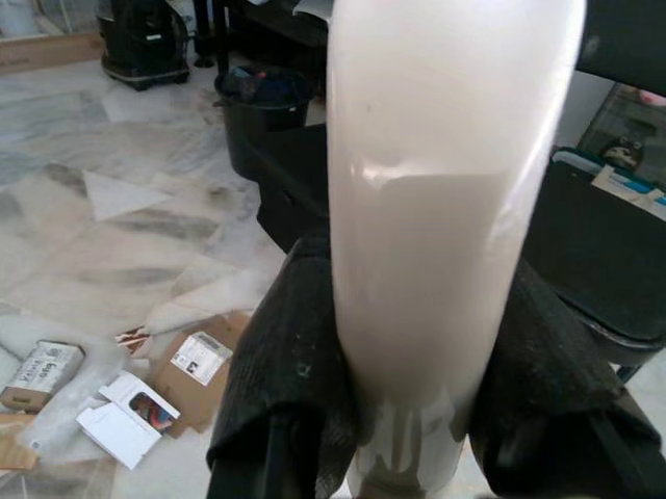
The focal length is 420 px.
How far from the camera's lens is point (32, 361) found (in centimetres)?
78.1

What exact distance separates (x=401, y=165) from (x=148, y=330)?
91.5 cm

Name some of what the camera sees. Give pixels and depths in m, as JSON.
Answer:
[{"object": "cream dustpan handle", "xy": [447, 209], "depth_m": 0.067}]

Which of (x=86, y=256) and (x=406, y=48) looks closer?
(x=406, y=48)

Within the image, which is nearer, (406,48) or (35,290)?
(406,48)

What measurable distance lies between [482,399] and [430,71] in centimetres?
5.0

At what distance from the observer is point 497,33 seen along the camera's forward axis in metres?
0.061

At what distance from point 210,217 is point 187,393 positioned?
512 mm

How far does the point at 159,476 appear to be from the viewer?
0.703 meters

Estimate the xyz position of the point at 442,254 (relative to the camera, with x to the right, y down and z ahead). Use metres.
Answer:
(0.018, 0.001, 0.069)

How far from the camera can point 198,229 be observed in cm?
111.2

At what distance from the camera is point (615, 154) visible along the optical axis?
48.82 inches

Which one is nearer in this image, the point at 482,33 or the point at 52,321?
the point at 482,33

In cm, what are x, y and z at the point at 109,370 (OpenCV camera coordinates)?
(-40.8, 22.9, 76.9)

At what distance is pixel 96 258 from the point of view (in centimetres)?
101.2

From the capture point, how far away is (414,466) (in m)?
0.069

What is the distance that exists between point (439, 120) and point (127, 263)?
3.520ft

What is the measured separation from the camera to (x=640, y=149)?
125.0cm
